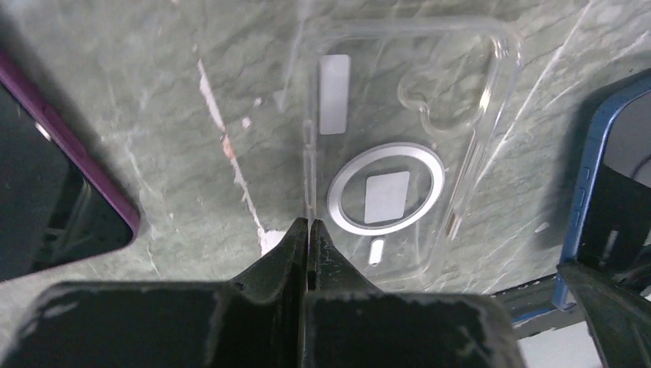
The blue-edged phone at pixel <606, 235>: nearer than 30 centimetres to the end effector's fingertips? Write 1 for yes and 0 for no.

1

